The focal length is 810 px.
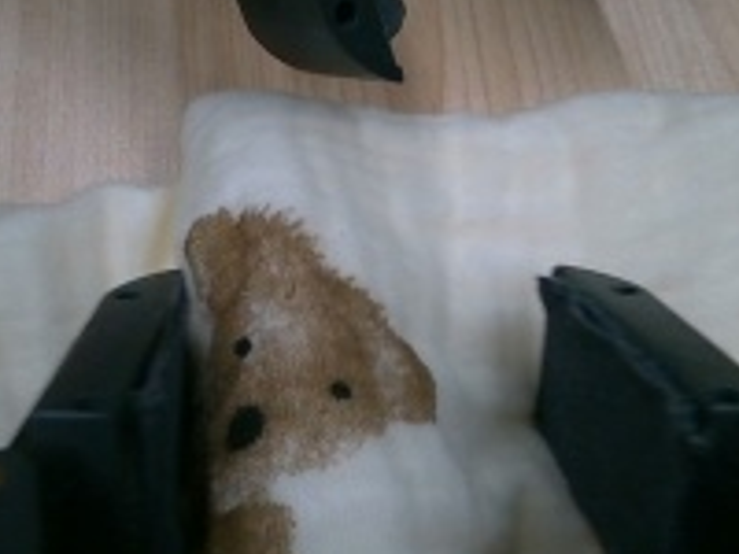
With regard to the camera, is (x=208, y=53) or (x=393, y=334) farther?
(x=208, y=53)

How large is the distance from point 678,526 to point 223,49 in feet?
0.332

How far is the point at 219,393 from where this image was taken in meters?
0.074

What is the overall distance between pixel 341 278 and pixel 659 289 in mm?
42

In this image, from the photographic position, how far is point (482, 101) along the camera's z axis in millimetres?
133

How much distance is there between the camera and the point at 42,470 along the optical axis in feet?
0.202

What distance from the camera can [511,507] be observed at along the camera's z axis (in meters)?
0.084

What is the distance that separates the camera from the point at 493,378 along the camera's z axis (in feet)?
0.302

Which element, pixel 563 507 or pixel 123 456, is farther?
pixel 563 507

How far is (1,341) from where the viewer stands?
89 mm

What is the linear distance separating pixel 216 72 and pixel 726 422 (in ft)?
0.316

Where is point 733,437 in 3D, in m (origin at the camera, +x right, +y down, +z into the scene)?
(0.028, 0.013, 0.065)

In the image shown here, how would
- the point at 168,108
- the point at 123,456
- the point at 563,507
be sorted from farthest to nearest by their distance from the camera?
the point at 168,108
the point at 563,507
the point at 123,456

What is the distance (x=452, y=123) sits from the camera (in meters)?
0.105

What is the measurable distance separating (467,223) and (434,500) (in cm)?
3.9

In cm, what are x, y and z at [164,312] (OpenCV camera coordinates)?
(-2.0, 0.3, 7.7)

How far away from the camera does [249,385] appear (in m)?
0.073
